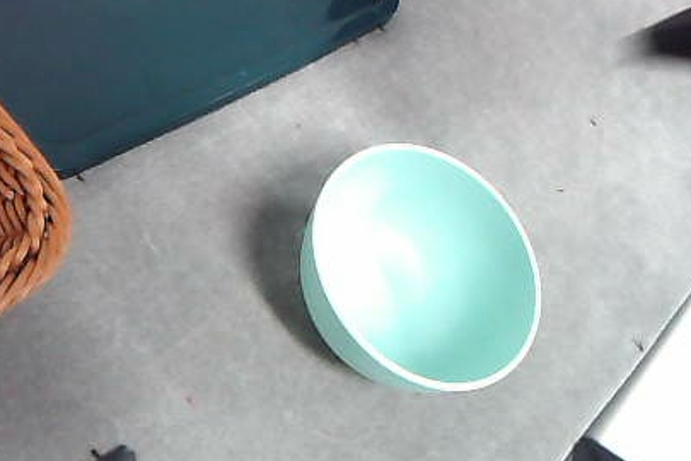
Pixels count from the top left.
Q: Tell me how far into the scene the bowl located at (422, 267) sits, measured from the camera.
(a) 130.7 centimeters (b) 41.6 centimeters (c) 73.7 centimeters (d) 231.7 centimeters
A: b
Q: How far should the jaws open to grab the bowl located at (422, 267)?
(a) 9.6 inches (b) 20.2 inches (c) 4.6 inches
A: c
